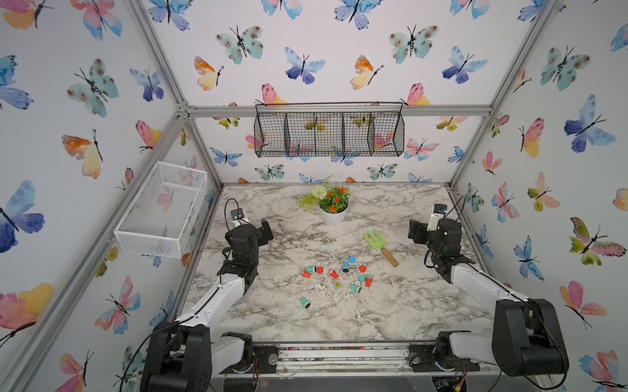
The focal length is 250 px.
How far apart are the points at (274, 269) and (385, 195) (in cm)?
62.0
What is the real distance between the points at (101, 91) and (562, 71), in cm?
125.5
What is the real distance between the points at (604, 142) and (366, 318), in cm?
78.5
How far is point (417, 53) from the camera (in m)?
0.825
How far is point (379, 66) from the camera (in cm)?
85.6
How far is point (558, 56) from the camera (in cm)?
70.2
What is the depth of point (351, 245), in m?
1.019
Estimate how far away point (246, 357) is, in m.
0.668
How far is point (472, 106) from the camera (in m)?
0.953
